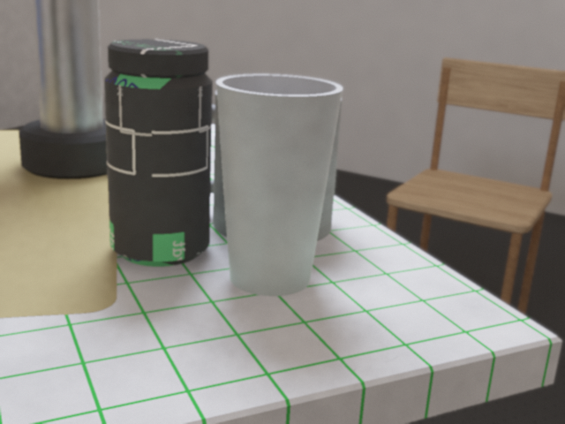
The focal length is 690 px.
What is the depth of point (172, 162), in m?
0.392
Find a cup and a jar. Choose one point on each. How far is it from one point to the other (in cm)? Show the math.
Cup: at (274, 176), depth ≈ 35.8 cm
Jar: at (158, 150), depth ≈ 38.7 cm
Gap in the image plane ≈ 6.7 cm
Depth gap = 38.7 - 35.8 = 2.9 cm
Total distance = sqrt(gap in the image plane^2 + depth gap^2) = sqrt(6.7^2 + 2.9^2) = 7.3 cm
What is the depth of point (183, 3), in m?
4.320
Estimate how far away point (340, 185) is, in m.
3.776
